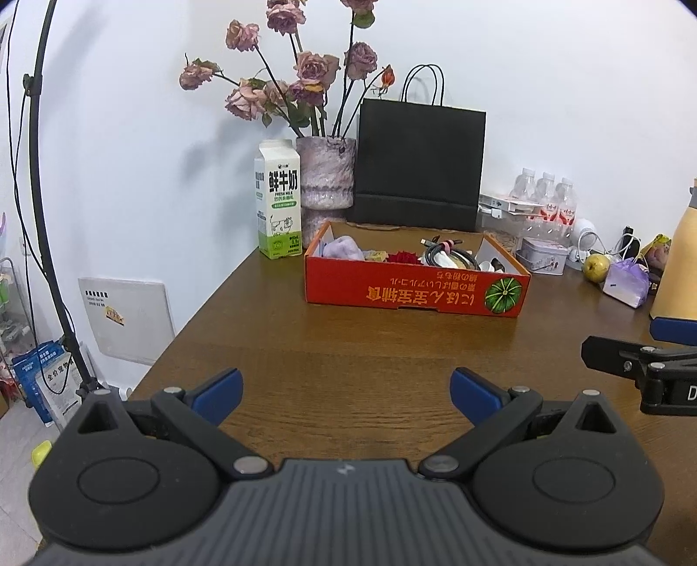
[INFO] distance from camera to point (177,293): 87.2 centimeters
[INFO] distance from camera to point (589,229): 64.4 centimeters
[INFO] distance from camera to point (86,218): 77.9 centimeters
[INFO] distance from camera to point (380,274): 43.2 centimeters
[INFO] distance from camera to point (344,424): 26.3 centimeters
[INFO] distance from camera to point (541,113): 60.5 centimeters
